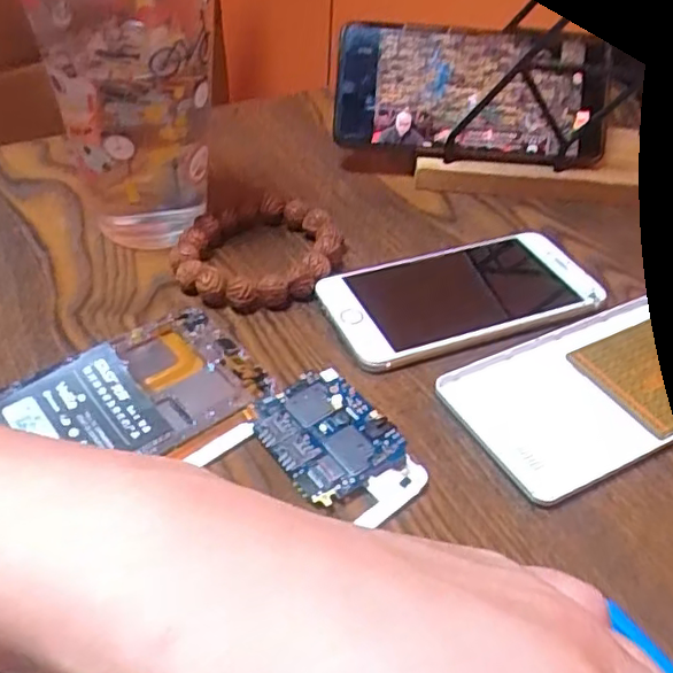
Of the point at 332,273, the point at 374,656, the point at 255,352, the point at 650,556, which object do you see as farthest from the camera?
the point at 332,273

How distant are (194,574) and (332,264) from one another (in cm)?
23.4

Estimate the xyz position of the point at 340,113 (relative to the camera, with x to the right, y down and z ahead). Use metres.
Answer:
(0.002, -0.138, 0.443)

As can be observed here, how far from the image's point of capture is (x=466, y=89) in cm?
43.2

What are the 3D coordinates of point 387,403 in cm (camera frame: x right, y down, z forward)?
(2.2, 2.9, 30.4)

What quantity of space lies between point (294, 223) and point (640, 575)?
242 mm

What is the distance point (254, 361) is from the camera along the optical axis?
31.2 centimetres

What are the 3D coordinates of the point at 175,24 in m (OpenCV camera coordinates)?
(-0.075, -0.145, 0.332)

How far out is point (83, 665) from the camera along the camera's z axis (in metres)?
0.143

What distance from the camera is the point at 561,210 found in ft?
1.453

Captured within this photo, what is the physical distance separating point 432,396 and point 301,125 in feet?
0.825

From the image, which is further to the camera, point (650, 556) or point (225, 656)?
point (650, 556)

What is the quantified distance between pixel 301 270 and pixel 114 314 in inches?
3.57

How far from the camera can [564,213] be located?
1.455 ft

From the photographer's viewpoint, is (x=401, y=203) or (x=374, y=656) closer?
(x=374, y=656)

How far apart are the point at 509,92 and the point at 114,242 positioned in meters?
0.247

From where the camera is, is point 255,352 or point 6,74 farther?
point 6,74

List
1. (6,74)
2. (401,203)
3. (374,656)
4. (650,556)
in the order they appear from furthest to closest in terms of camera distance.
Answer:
(6,74), (401,203), (650,556), (374,656)

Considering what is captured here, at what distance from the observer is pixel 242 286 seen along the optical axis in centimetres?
33.7

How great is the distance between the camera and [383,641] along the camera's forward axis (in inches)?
5.36

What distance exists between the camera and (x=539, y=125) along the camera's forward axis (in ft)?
1.414

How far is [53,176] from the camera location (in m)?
0.429
